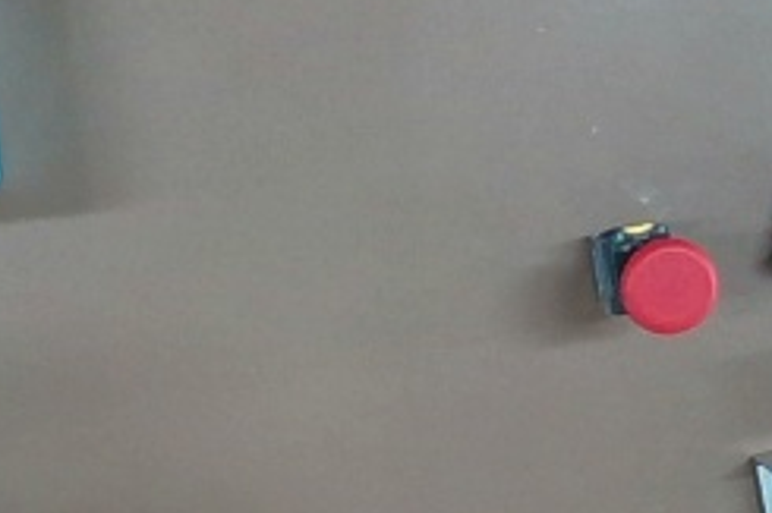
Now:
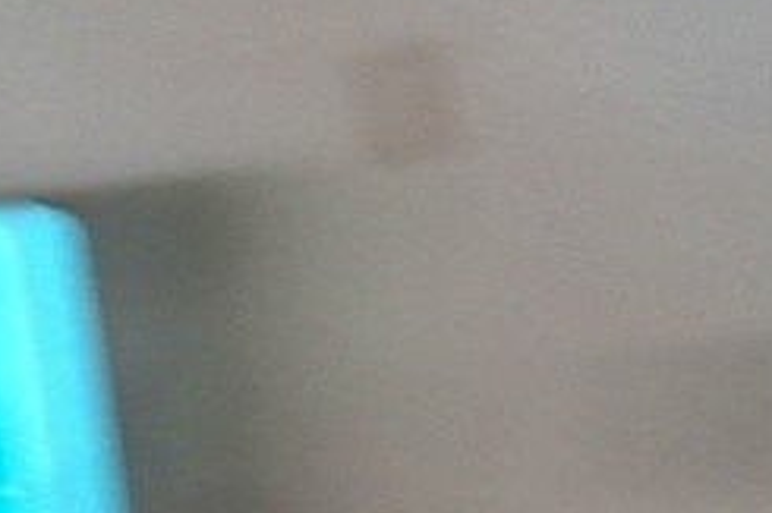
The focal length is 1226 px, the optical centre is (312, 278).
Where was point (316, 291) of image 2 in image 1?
[117, 35]
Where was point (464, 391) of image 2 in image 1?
[202, 94]
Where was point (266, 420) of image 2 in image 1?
[87, 112]
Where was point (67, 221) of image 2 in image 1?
out of view
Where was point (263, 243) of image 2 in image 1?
[86, 7]
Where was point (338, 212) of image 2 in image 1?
out of view
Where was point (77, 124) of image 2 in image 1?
out of view
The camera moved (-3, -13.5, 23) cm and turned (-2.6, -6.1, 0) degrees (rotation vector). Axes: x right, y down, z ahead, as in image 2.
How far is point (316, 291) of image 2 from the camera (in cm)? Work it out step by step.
Same point in image 1: (117, 35)
Lens distortion: small
Corrected for the turn = (117, 35) rotated by (2.6, 6.1, 0) degrees = (248, -20)
Shift in y = -20 - 291 = -311 px
Pixels from centre = -20 - 278 = -298 px
Depth = (focal length * move down - pixels from centre * move ahead) / shift = (1226 * (-13.5) - (-298) * 23) / (-311) = (-16551 - (-6854)) / (-311) = -9697 / (-311) = 31.2 cm
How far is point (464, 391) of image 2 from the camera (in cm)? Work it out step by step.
Same point in image 1: (202, 94)
Lens distortion: small
Corrected for the turn = (202, 94) rotated by (2.6, 6.1, 0) degrees = (332, 37)
Shift in y = 37 - 391 = -354 px
Pixels from centre = 37 - 278 = -241 px
Depth = (focal length * move down - pixels from centre * move ahead) / shift = (1226 * (-13.5) - (-241) * 23) / (-354) = (-16551 - (-5543)) / (-354) = -11008 / (-354) = 31.1 cm
